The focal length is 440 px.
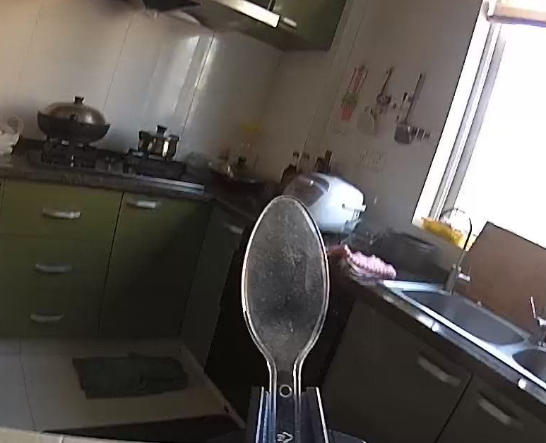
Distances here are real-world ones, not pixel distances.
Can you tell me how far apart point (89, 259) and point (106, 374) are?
485 millimetres

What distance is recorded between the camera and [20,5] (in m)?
1.574

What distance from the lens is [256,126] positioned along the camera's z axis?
243.2 cm

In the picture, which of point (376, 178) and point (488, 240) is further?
point (376, 178)

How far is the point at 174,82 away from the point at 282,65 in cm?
65.4

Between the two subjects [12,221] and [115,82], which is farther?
[115,82]

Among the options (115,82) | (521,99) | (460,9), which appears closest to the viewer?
(521,99)

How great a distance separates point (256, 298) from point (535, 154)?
1.666 metres

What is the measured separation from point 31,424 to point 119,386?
0.430m

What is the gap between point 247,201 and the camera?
72.71 inches

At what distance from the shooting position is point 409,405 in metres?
0.965

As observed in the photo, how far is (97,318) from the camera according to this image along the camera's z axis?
1.717 metres

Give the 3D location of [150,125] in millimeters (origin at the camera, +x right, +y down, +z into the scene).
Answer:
(-617, -499, 2120)

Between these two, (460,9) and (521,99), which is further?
(460,9)

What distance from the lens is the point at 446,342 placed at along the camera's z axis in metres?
0.918

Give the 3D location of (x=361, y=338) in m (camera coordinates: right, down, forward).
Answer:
(0.240, 0.310, 1.123)

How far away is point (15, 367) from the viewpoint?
146.6cm

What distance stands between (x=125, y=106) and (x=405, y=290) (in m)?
1.570

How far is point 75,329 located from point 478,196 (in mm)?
1749

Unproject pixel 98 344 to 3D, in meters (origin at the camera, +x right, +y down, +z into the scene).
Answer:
(-0.790, 0.529, 1.787)

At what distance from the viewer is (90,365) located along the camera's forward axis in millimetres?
1661

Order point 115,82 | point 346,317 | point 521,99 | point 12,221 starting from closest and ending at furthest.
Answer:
point 346,317 → point 12,221 → point 521,99 → point 115,82

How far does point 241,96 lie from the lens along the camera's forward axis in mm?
2381
